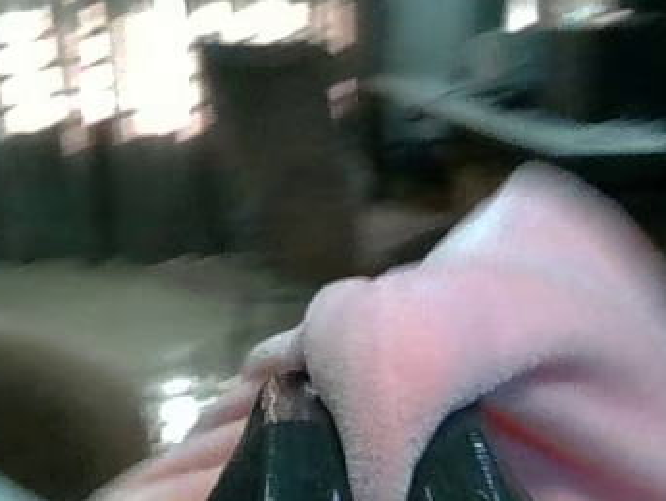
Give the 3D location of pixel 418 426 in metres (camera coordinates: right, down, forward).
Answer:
(0.008, 0.016, 0.073)

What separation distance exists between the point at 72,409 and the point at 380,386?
30.09 inches

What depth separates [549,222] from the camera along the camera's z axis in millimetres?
155

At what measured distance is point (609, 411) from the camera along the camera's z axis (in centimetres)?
11.0

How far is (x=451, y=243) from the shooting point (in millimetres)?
136

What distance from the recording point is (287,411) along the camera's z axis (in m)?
0.073

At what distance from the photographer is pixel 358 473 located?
0.069 m

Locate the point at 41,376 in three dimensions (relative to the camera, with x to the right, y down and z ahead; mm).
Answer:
(-296, 128, 774)

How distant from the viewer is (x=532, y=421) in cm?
10.1

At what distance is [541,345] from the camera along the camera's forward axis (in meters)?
0.100

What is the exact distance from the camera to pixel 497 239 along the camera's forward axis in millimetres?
137

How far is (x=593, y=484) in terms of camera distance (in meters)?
0.106

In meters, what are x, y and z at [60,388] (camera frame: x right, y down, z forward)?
(-0.278, 0.140, 0.778)
